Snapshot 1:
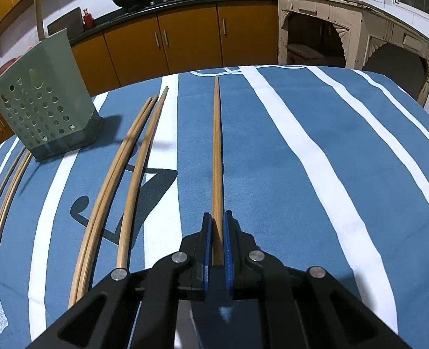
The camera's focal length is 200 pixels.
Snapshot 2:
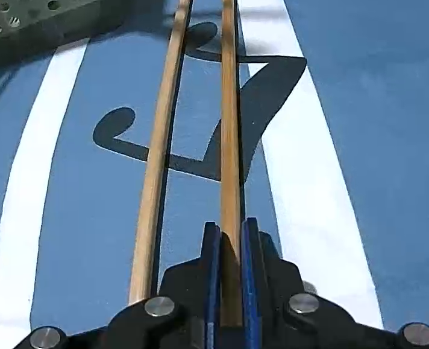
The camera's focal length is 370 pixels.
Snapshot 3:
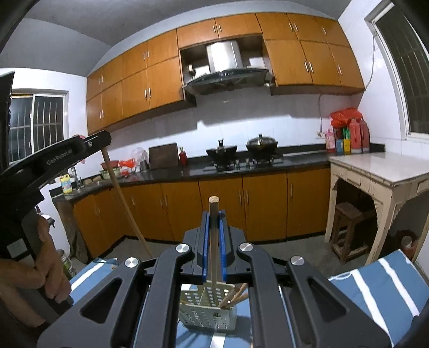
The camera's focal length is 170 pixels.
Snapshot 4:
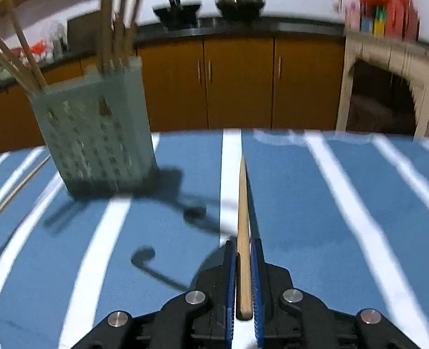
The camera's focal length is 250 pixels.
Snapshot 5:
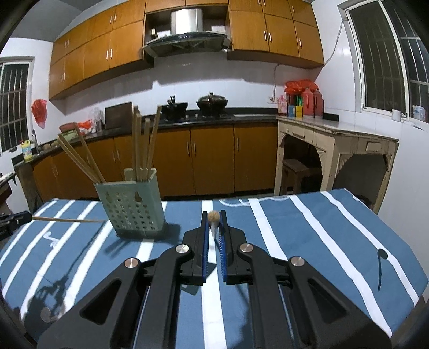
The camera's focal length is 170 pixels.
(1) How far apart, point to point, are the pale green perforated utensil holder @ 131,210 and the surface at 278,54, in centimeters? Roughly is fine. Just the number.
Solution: 185
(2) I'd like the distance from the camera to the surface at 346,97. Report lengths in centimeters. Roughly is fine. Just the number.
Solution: 113
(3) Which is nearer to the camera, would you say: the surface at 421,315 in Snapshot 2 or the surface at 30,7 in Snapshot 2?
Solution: surface at 421,315 in Snapshot 2
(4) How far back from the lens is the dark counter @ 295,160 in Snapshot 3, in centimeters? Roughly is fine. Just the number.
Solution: 134
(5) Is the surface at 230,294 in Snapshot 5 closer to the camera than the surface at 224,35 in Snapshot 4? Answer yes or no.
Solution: Yes.
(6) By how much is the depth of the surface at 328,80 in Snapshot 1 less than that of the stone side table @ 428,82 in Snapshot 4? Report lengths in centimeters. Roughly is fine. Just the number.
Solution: 26
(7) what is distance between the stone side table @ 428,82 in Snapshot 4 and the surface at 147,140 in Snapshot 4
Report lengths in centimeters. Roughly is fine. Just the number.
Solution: 79
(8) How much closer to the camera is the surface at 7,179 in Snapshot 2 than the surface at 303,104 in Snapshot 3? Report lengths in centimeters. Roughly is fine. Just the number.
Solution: 140
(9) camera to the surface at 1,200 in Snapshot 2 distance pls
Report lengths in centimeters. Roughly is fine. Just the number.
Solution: 17
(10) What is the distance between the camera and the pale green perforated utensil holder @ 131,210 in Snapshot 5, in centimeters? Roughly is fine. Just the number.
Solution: 29
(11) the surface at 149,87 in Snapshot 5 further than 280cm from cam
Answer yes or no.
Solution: No.
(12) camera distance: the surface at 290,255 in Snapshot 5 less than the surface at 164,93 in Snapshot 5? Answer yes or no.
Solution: Yes.
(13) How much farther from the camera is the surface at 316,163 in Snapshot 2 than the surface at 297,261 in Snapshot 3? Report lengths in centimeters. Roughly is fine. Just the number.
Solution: 8
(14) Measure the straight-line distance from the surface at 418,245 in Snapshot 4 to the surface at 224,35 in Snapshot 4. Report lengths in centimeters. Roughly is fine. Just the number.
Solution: 129
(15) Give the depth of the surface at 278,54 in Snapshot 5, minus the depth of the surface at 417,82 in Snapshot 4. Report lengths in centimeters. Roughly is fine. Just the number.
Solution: 71
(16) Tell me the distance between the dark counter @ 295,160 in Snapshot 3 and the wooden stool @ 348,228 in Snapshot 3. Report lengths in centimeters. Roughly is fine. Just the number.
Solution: 75
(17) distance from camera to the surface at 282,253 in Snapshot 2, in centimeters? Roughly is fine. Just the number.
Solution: 13
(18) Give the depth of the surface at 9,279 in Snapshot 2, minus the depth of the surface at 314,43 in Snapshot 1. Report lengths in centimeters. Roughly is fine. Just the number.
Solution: -91
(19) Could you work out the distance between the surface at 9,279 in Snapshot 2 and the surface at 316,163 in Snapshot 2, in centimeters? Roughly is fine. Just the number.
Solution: 14
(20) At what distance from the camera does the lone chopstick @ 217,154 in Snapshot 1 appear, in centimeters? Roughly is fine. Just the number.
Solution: 17
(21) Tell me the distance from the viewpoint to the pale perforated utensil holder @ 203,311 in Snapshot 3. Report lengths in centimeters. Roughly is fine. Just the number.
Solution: 22
